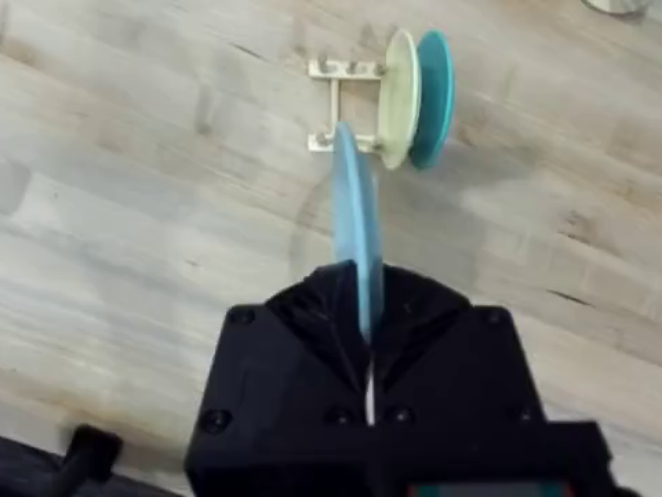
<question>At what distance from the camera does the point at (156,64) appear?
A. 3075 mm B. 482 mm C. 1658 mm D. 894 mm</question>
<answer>B</answer>
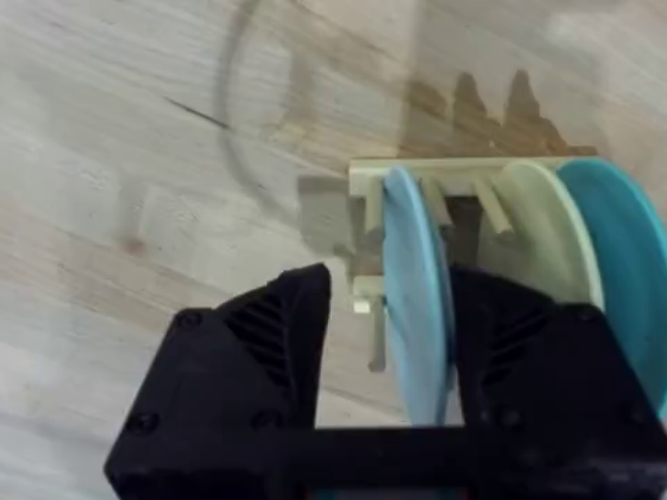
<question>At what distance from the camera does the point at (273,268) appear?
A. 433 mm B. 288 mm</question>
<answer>B</answer>
